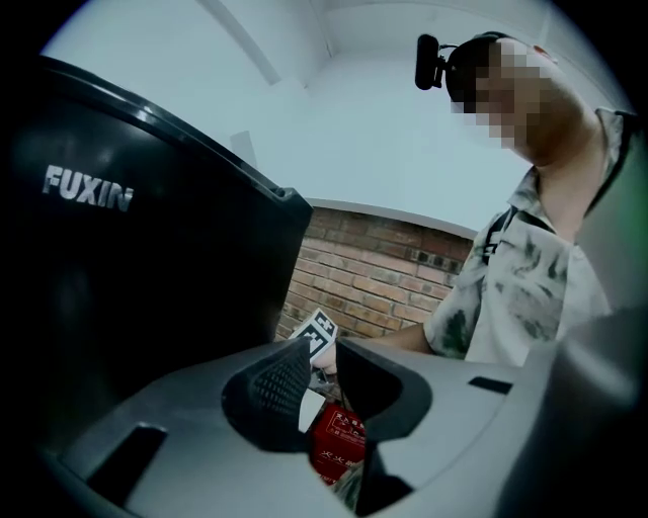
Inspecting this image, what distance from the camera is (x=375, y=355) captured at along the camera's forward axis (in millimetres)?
75

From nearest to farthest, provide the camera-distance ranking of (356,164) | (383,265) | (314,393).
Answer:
(314,393)
(356,164)
(383,265)

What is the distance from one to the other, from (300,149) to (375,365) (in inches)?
31.77

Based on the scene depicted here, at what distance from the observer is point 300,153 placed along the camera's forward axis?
60.9 centimetres

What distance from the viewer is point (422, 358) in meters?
0.064

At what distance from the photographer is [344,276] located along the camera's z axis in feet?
2.172

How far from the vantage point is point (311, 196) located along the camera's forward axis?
0.577 metres

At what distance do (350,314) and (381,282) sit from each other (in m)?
0.186

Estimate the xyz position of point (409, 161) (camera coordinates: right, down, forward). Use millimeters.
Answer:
(310, -362, 451)

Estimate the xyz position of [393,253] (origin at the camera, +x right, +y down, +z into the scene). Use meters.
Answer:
(0.291, -0.032, 0.604)

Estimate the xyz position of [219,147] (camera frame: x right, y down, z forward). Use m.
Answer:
(-0.076, -0.083, 0.083)

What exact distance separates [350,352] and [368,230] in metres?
0.623

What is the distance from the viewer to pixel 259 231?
13.7 centimetres

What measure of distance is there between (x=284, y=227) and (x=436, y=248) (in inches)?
24.99

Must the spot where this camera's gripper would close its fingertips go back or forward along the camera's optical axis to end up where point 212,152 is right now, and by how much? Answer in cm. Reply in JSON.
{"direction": "back", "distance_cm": 3.3}

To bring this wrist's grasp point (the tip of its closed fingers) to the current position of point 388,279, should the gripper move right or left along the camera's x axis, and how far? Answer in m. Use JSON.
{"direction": "right", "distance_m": 0.258}

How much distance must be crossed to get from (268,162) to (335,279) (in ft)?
2.123

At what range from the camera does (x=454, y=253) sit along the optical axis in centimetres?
51.5

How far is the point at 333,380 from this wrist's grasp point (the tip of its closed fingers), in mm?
293

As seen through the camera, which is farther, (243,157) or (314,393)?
(243,157)

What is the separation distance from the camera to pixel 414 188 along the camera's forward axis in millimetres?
443

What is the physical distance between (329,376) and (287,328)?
47.2 centimetres

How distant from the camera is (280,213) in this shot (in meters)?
0.154

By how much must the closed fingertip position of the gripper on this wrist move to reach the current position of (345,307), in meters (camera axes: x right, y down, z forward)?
(0.087, 0.147, 0.531)

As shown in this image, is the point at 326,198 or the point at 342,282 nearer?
the point at 326,198

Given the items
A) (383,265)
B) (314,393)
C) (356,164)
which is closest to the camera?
(314,393)

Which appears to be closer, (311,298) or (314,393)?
(314,393)
